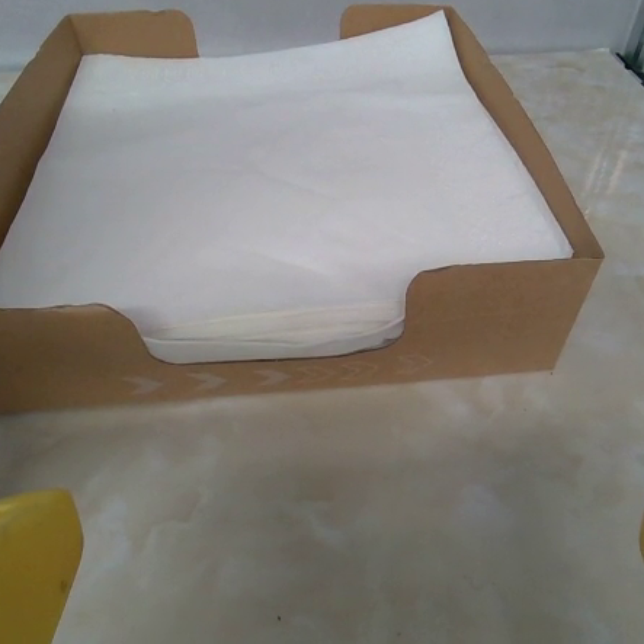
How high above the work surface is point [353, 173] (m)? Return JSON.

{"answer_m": 0.043}

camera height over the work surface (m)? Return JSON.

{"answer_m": 0.173}

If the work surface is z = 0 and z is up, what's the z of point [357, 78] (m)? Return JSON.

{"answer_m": 0.041}

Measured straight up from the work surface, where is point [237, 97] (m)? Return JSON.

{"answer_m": 0.040}

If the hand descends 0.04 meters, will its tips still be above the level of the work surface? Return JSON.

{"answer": true}

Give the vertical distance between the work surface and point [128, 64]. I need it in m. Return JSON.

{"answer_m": 0.039}

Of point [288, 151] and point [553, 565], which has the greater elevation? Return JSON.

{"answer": "point [288, 151]"}

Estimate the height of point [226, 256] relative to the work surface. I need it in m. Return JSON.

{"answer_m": 0.042}

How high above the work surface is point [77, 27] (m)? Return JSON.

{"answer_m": 0.053}

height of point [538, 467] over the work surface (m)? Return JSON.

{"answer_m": 0.000}

